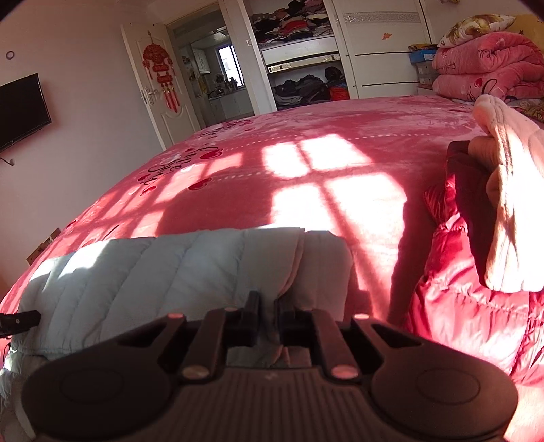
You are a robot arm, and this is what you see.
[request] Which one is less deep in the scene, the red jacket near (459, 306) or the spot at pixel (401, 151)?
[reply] The red jacket near (459, 306).
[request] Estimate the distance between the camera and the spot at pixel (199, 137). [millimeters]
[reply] Around 1059 mm.
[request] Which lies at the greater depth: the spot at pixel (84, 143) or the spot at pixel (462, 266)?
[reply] It would be the spot at pixel (84, 143).
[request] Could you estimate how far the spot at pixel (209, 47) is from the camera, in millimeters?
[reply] I'd say 4127 mm.
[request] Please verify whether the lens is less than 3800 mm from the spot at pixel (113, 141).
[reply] Yes
